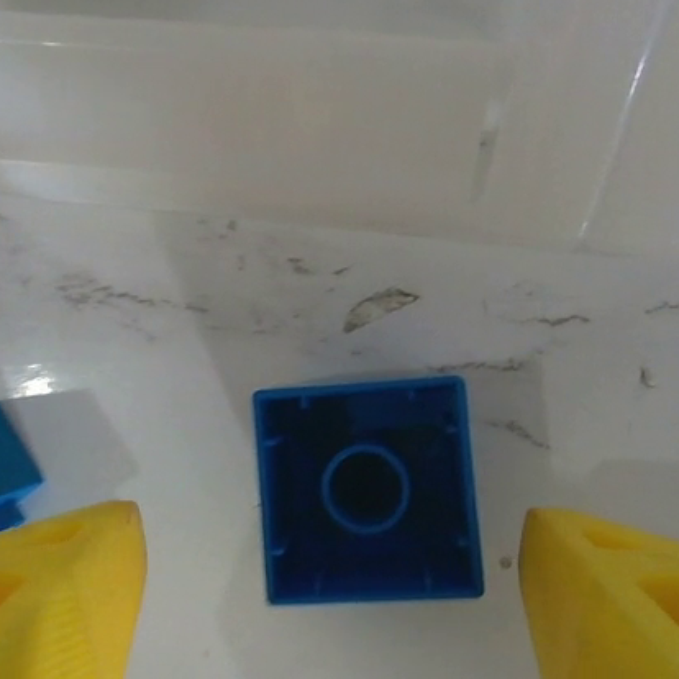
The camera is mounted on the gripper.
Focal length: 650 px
The upside-down blue brick width? I need it in inches. Answer: 1.2 in
